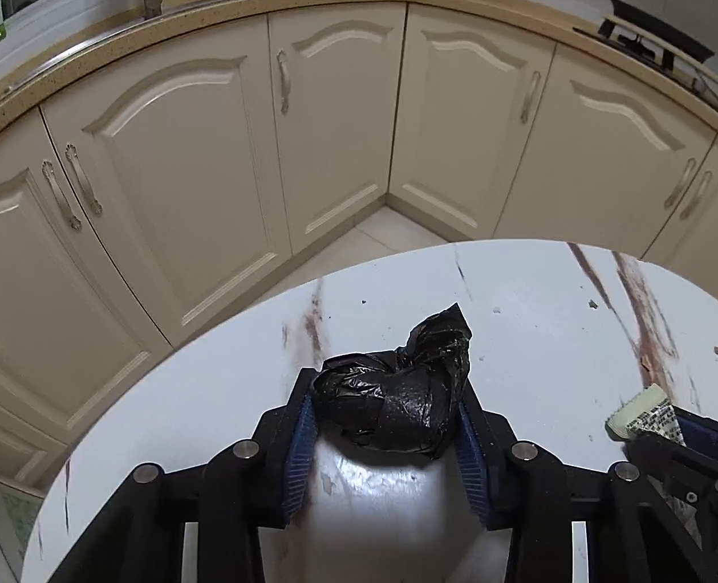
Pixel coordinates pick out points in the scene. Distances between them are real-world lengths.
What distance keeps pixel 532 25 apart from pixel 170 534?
2.699 feet

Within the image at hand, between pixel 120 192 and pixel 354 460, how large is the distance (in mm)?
635

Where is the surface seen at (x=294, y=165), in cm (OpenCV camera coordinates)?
(-15.1, -29.0, 79.8)

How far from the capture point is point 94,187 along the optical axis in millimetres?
475

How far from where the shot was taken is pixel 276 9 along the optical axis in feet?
1.69

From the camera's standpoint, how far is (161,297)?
0.71 meters

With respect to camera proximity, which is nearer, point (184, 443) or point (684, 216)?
point (184, 443)

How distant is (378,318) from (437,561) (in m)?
0.09

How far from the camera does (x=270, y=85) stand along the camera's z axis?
62.6 cm

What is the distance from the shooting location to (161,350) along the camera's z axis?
2.528ft

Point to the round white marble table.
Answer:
[524,327]

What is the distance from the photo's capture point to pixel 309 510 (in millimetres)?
89

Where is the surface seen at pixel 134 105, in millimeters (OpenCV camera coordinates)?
(-370, -302, 453)

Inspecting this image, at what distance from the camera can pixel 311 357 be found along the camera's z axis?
0.12m

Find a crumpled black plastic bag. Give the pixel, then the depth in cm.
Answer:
[397,396], 9.5 cm

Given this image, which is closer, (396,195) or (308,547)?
(308,547)

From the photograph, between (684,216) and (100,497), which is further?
(684,216)

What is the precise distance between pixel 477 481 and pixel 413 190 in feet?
3.31

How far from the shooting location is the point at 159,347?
76.6cm
